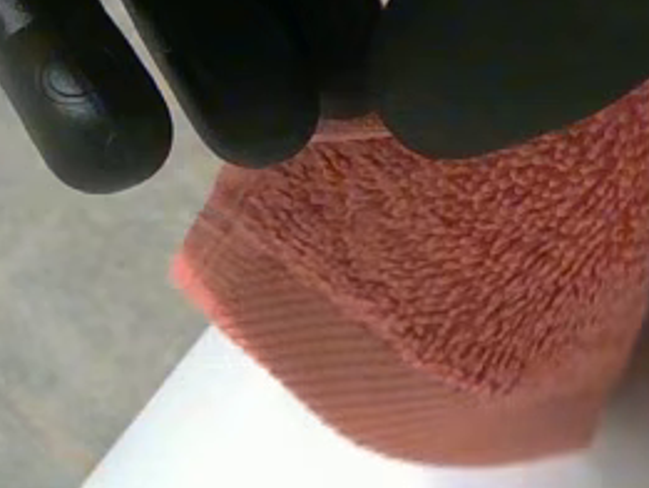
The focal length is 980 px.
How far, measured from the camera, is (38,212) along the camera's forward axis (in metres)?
0.602

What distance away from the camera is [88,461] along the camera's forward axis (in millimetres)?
637

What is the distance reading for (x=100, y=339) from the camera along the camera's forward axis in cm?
62.4

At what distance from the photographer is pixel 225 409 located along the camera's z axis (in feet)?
1.517

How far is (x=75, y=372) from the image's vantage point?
2.053 feet

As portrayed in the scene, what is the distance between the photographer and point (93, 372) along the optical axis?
2.059 feet

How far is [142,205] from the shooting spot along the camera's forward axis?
61.1 centimetres

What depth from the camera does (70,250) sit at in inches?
24.01
